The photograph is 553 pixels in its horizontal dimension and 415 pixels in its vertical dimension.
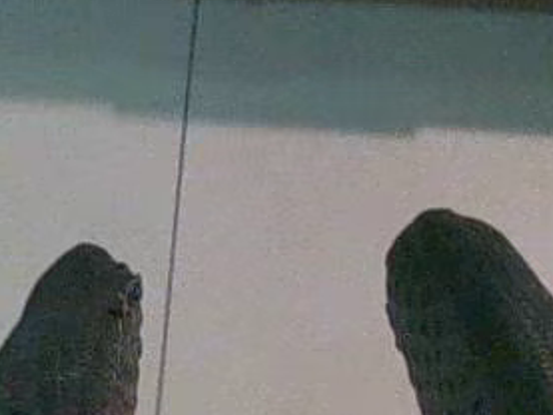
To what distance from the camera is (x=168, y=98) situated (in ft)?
2.366

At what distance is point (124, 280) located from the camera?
9.4 cm

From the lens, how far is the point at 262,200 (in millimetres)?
703

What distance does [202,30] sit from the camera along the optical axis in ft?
2.413

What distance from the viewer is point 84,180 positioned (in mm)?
694

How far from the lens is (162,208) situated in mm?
691

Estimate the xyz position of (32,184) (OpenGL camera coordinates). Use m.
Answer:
(-0.211, 0.020, -0.690)

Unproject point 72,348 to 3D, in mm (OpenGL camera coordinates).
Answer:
(-19, -13, -76)

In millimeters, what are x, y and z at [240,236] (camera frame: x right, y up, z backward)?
(-32, -25, -692)

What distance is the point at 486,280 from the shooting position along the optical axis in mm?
83

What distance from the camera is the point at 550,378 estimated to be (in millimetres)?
71

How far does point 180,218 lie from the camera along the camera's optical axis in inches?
27.22

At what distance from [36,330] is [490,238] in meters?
0.049
